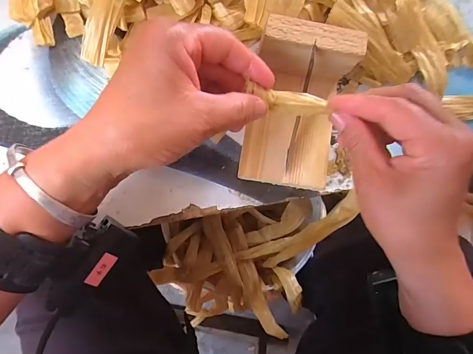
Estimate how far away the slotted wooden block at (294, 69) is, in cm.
25.9
